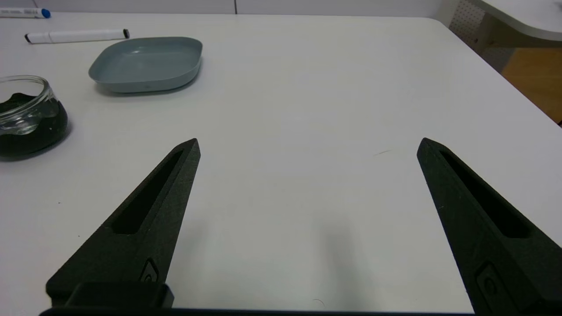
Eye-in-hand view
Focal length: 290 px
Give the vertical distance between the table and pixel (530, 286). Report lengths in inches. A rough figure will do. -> 5 inches
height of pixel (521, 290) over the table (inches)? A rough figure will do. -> 5 inches
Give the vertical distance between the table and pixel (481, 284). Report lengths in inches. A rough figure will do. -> 4 inches
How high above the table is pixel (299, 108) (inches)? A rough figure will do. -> 0 inches
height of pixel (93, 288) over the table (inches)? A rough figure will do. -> 5 inches
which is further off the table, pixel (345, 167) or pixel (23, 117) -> Pixel (23, 117)
